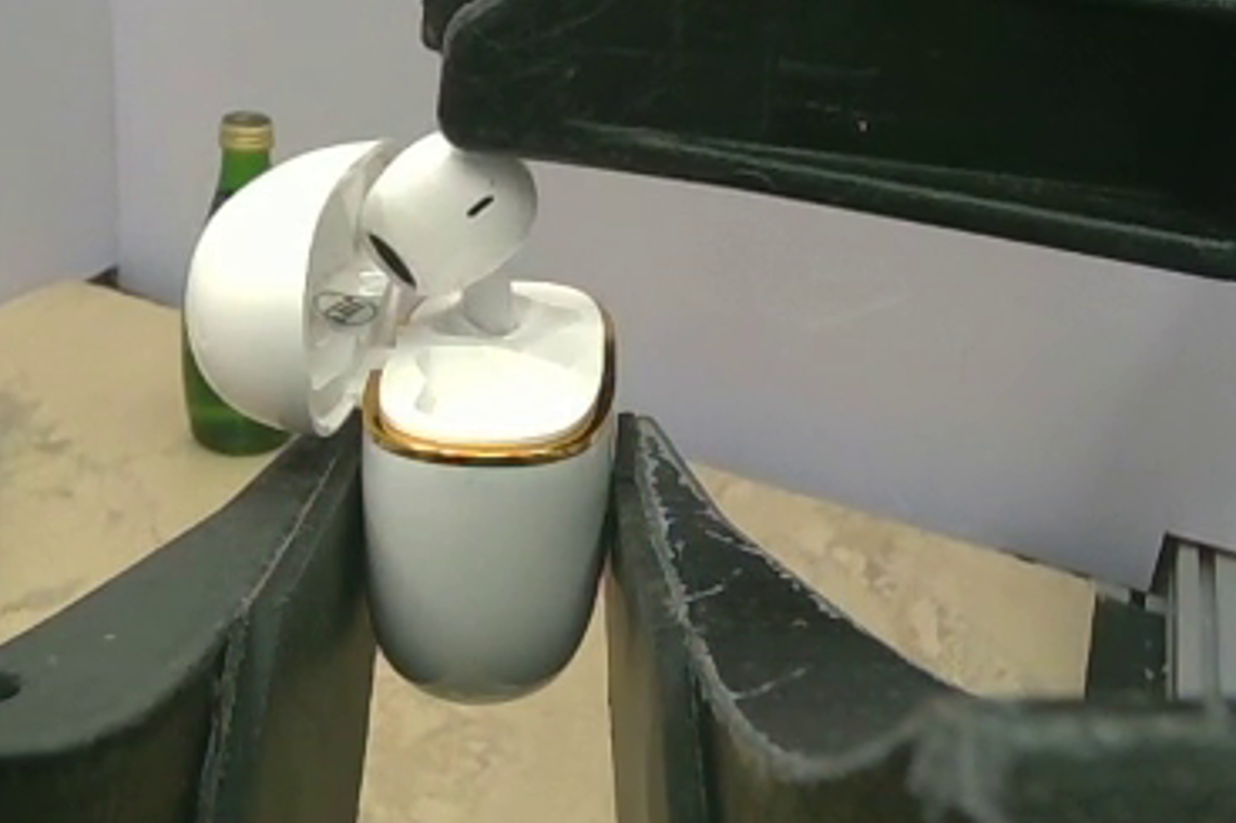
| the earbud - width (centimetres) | 1.5 |
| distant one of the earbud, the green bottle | green bottle |
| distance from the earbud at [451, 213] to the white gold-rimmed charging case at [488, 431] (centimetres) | 2.4 |
